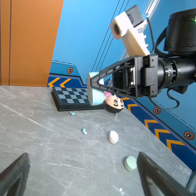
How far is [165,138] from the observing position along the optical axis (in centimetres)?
78.0

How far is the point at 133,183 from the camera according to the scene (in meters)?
0.42

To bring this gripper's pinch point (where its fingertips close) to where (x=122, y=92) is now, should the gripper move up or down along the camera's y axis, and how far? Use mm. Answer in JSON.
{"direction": "up", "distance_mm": 58}

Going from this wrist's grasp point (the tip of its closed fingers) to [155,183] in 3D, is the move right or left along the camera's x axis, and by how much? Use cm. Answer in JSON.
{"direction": "right", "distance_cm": 5.3}

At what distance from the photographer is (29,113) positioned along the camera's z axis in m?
0.44

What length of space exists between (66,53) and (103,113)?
40.9cm

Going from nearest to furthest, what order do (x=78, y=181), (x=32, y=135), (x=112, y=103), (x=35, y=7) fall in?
1. (x=78, y=181)
2. (x=32, y=135)
3. (x=35, y=7)
4. (x=112, y=103)

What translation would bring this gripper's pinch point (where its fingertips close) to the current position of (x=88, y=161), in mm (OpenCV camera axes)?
(-24, 165, 308)

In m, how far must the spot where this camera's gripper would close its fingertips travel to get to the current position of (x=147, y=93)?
0.14

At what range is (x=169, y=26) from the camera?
0.704 feet

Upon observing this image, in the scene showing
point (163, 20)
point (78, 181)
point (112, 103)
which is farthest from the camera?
point (163, 20)

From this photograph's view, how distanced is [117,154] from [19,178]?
470 millimetres

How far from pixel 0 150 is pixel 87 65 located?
0.65m

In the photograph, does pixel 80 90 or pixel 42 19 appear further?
pixel 80 90

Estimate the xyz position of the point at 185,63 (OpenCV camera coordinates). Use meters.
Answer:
(0.157, -0.060, 0.223)

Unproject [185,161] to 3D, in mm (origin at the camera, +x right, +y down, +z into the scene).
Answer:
(495, 339, 712)

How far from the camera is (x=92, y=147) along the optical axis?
45.7 centimetres

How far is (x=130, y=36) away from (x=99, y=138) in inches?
16.53

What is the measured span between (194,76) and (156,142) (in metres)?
0.57

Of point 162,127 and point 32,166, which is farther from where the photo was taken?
point 162,127

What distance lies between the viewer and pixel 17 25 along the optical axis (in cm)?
42.4

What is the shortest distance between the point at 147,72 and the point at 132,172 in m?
0.42

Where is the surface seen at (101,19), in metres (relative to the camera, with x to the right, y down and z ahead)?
(0.017, -0.438, 0.654)

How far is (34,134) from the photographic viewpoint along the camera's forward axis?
380 millimetres

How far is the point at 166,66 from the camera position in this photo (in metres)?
0.21

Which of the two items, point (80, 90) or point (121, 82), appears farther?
point (80, 90)

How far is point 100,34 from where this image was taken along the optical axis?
705 mm
